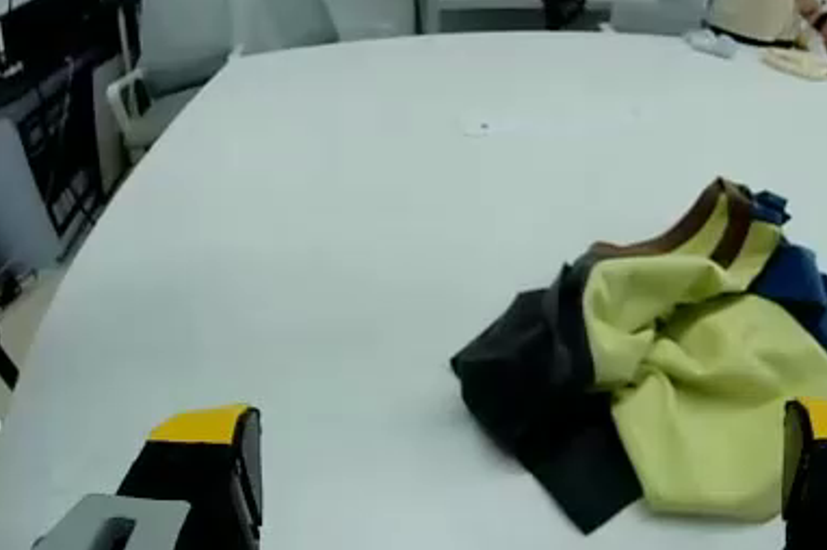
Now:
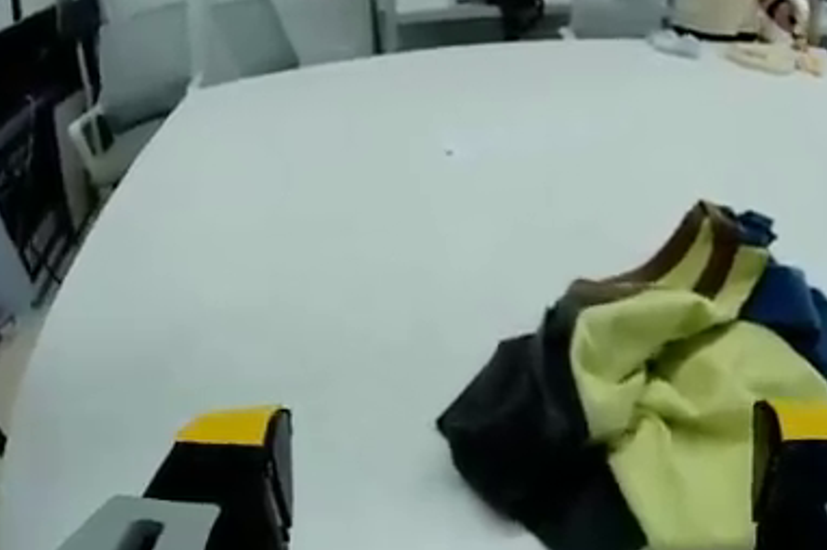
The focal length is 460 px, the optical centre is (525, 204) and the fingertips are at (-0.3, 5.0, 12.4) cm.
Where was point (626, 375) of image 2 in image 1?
[636, 329]
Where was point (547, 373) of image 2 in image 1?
[560, 322]
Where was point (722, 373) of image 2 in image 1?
[729, 339]
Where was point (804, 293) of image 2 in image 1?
[814, 275]
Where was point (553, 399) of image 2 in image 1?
[563, 346]
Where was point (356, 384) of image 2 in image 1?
[373, 329]
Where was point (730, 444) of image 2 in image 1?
[735, 410]
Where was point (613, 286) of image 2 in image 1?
[631, 250]
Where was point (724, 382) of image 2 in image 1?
[731, 348]
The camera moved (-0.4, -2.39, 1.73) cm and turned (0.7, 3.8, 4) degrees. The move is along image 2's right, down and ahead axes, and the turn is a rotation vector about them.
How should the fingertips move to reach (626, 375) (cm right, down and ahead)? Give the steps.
Match in image 1: (636, 329)
Lens distortion: too large to triangulate
Estimated depth ~ 24.3 cm
Right of the camera ~ 5.7 cm
Down from the camera ~ 9.7 cm
From the fingertips = (right, down, depth) - fingertips = (5.7, 9.7, 24.3) - (-0.3, 5.0, 12.4) = (6.0, 4.7, 11.9) cm
Is that point where the fingertips would close? no
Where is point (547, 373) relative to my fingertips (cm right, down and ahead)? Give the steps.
Match in image 1: (560, 322)
Lens distortion: too large to triangulate
Estimated depth ~ 22.1 cm
Right of the camera ~ 1.1 cm
Down from the camera ~ 8.5 cm
From the fingertips = (right, down, depth) - fingertips = (1.1, 8.5, 22.1) - (-0.3, 5.0, 12.4) = (1.4, 3.5, 9.7) cm
Is that point where the fingertips would close? no
